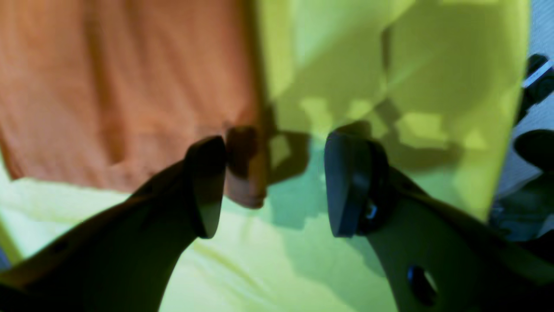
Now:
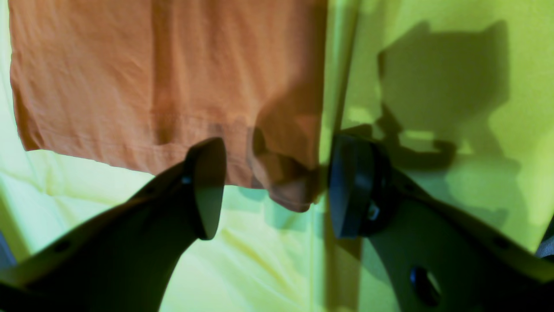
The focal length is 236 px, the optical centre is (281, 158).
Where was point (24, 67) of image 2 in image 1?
[1, 104]
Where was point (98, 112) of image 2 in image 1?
[61, 138]
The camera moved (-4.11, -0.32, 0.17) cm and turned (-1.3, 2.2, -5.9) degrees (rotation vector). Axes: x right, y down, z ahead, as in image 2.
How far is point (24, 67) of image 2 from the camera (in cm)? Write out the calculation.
In image 1: (1, 104)
Lens distortion: too large to triangulate
Estimated depth: about 19.5 cm
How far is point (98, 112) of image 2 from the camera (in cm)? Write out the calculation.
In image 1: (61, 138)
Lens distortion: small
With the camera's turn undone = (61, 138) rotated by (1.3, -2.2, 5.9) degrees = (46, 108)
Shift in x = 46 - 98 = -52 px
Pixels from centre = 46 - 281 = -235 px
Depth = (focal length * move right - pixels from centre * move ahead) / shift = (236 * (-4.11) - (-235) * 0.17) / (-52) = (-969.96 - (-39.95)) / (-52) = -930.01 / (-52) = 17.9 cm
